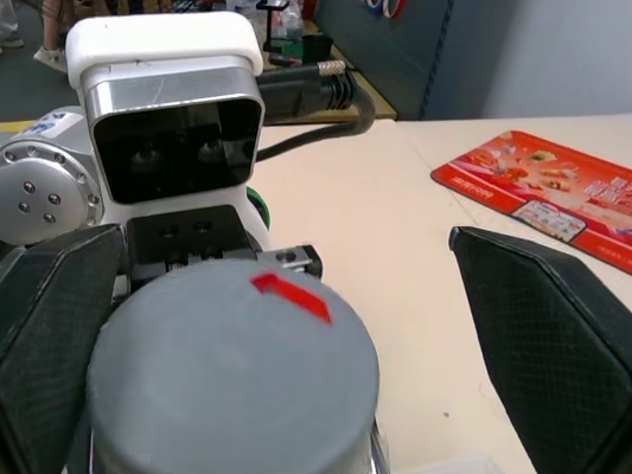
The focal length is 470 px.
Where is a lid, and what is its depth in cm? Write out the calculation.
Pixel: (236, 380)
Edges: (88, 385), (377, 385)
Apparent span = 377 - 88 = 289 px
Actual span ≈ 4.5 cm
Distance from the camera = focal length · actual span / apparent span = 470 · 4.5 / 289 = 7.3 cm
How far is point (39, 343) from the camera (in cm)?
6.2
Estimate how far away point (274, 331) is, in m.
0.077
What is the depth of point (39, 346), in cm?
6.2
